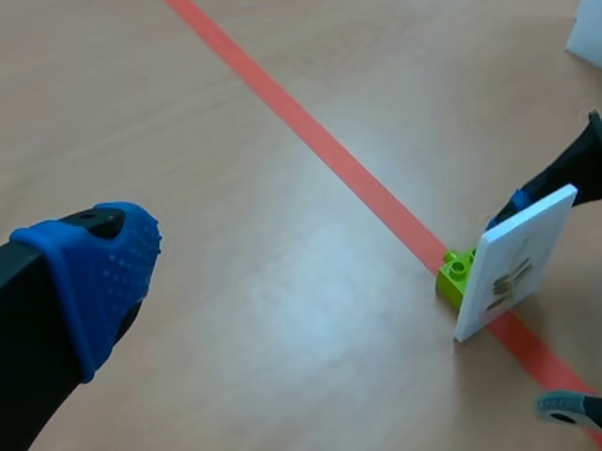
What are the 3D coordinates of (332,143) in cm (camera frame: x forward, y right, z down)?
(41.1, 2.3, -5.9)

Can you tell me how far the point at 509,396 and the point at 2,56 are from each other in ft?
1.530

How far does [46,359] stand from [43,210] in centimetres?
33.1

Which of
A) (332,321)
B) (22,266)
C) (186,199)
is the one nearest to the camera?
(22,266)

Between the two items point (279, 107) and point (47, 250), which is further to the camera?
point (279, 107)

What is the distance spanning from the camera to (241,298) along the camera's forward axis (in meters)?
0.346

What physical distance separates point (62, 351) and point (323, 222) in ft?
0.935

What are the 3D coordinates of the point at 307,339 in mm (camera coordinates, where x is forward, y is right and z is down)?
(330, 4, 64)

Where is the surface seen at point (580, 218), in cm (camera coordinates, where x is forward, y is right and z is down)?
(36.5, 18.4, -0.5)

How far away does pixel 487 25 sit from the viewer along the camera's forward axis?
483 mm

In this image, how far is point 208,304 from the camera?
345 millimetres

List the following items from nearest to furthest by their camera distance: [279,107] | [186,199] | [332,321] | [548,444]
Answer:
[548,444] → [332,321] → [186,199] → [279,107]

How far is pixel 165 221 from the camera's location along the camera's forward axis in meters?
0.381

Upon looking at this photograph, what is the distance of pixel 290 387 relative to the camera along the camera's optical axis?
1.032 feet

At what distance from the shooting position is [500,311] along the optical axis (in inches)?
12.83

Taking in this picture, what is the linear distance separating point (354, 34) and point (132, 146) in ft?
0.677

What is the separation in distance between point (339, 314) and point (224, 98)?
0.660 ft

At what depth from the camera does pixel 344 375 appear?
1.038 feet

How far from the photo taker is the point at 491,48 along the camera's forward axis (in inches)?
18.31

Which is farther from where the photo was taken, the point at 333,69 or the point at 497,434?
the point at 333,69

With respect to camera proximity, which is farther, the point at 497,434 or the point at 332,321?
the point at 332,321

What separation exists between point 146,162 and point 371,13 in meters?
0.239

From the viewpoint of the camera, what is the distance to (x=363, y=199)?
38.2cm
